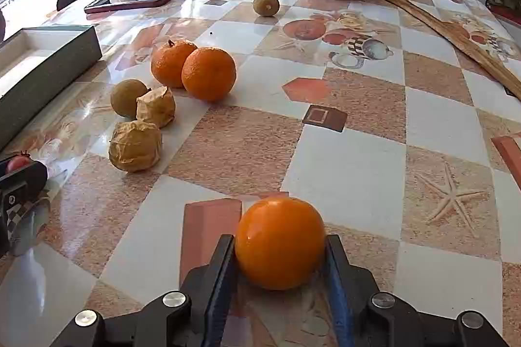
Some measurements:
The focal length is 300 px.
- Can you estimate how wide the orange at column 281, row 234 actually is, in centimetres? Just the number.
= 3.3
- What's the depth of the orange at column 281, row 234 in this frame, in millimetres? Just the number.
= 102
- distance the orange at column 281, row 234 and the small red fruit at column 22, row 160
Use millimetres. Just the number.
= 167
